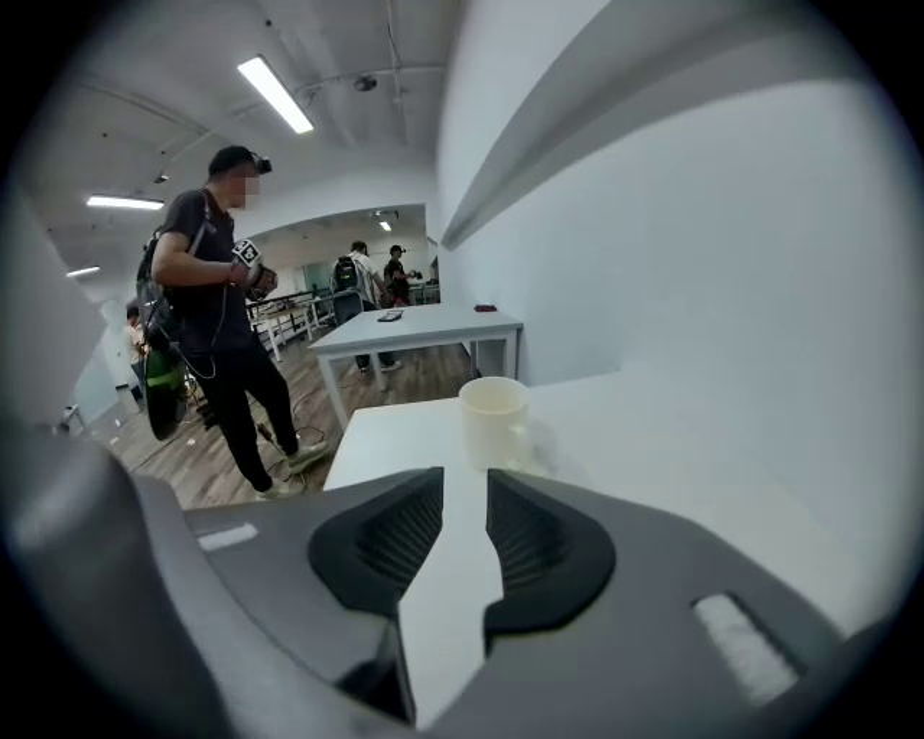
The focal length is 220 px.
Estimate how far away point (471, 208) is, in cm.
133.8
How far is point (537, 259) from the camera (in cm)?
75.1
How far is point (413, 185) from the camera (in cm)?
253.9
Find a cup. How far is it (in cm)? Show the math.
Position in the image: (495, 451)
Opposite edges: (463, 424), (525, 423)
Apparent size = √((525 - 463)² + (424 - 423)²) = 62 px
True size ≈ 6.4 cm
Distance from the camera = focal length · true size / apparent size = 220 · 6.4 / 62 = 22.7 cm
